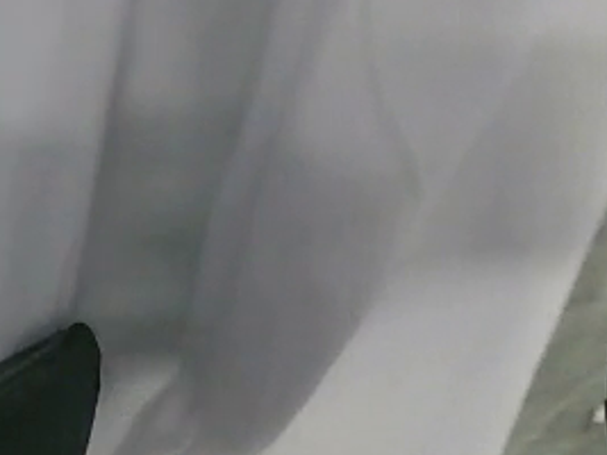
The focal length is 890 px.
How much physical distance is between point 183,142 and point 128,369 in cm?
4.5

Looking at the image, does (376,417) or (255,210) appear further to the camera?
(376,417)

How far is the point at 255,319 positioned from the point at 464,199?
0.048 metres

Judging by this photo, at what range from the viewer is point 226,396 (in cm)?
17.5

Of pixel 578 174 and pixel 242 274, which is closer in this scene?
pixel 242 274

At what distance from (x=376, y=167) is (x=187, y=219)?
3.6 cm

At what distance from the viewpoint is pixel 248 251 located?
0.535ft

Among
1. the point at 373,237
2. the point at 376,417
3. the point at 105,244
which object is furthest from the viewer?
the point at 376,417

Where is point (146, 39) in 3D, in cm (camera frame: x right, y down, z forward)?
(-2.3, -2.8, 13.7)

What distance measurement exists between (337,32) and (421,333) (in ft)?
0.232

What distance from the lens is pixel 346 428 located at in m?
0.191

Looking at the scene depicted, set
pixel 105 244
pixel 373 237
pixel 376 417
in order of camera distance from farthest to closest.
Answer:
pixel 376 417 > pixel 373 237 > pixel 105 244

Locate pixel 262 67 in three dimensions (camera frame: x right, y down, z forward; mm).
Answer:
(-6, -26, 147)

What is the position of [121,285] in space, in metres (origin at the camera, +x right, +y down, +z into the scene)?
(-0.031, 0.010, 0.156)

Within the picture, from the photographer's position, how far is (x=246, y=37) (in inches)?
5.62

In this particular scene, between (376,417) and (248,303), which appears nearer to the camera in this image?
(248,303)

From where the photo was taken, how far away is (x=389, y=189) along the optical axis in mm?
168

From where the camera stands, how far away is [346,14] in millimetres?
148

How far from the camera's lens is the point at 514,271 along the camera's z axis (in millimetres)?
191

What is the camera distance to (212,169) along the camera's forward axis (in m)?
0.152

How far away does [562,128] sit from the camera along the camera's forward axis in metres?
0.178

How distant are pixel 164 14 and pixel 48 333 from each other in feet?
0.182

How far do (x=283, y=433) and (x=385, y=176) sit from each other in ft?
0.189
